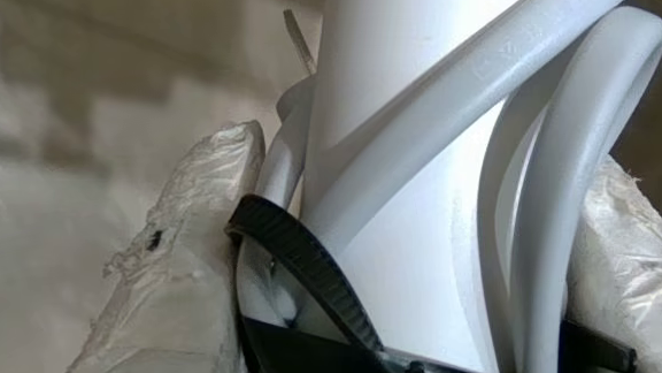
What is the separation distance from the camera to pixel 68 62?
2.370ft

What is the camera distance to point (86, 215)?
0.78 meters

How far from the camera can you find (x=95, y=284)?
2.681ft

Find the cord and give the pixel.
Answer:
(578,120)

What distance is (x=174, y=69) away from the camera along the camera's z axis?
76.3 centimetres

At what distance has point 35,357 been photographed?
0.82 metres

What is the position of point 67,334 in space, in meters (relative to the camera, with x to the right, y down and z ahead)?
(-0.294, 0.164, 0.825)

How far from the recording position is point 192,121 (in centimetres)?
78.1

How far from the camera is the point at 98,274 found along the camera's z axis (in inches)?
32.03

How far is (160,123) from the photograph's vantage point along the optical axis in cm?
77.3

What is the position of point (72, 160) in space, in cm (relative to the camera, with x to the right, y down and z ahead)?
(-26.2, -2.6, 75.4)
